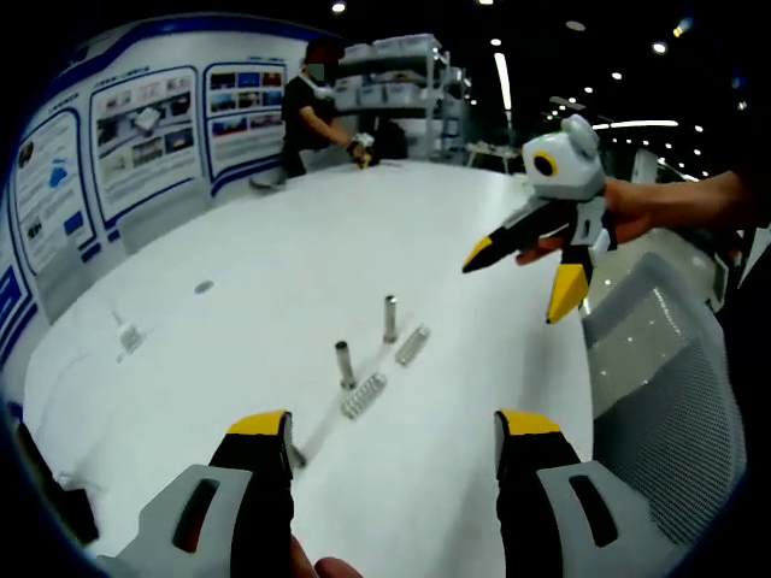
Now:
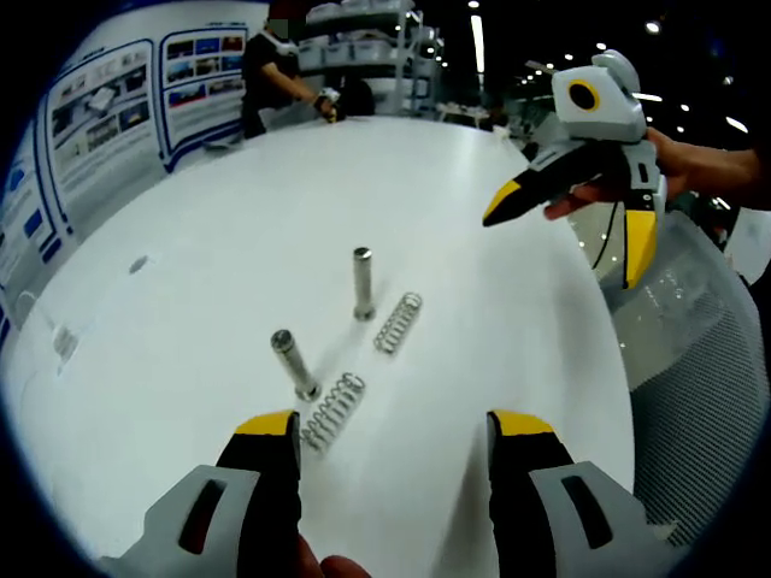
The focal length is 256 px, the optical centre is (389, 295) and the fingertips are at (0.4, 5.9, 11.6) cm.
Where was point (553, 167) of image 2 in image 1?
[521, 224]
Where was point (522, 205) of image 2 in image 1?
[493, 256]
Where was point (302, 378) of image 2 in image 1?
[349, 374]
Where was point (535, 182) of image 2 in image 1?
[505, 237]
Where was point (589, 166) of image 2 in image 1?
[553, 221]
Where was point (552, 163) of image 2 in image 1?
[520, 220]
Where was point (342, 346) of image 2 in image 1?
[373, 358]
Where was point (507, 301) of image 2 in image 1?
[493, 332]
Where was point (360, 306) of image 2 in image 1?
[387, 334]
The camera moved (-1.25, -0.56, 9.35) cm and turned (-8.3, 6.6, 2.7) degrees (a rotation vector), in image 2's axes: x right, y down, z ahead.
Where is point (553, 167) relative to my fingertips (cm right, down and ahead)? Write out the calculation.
Match in image 1: (521, 224)
Lens distortion: too large to triangulate
Estimated depth ≈ 16.0 cm
Right of the camera ≈ 13.5 cm
Down from the camera ≈ -10.5 cm
From the fingertips = (right, down, depth) - fingertips = (13.5, -10.5, 16.0) - (0.4, 5.9, 11.6) = (13.1, -16.4, 4.4) cm
Is that point where the fingertips would close? no
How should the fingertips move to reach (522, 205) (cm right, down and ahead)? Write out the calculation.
Match in image 1: (493, 256)
Lens distortion: too large to triangulate
Estimated depth ≈ 18.2 cm
Right of the camera ≈ 11.0 cm
Down from the camera ≈ -7.4 cm
From the fingertips = (right, down, depth) - fingertips = (11.0, -7.4, 18.2) - (0.4, 5.9, 11.6) = (10.6, -13.3, 6.6) cm
Is that point where the fingertips would close? no
